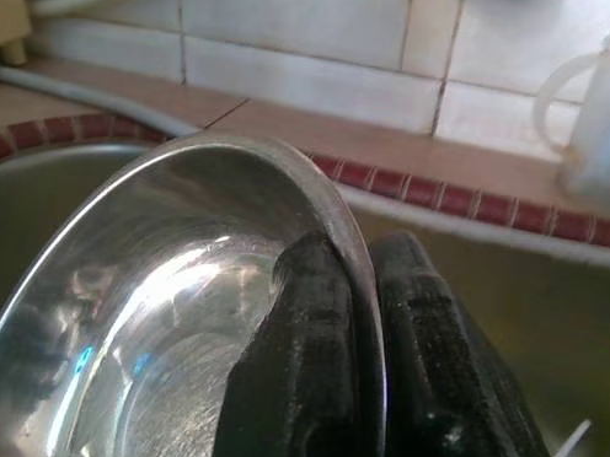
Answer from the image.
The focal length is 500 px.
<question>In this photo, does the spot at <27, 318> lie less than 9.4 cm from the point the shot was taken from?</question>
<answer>No</answer>
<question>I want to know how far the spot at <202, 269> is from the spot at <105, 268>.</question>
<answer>3.6 cm</answer>
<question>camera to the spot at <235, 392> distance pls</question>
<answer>6.2 cm</answer>
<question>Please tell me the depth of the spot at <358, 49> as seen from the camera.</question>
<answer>32.2 cm</answer>
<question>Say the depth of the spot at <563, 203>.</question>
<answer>26.3 cm</answer>
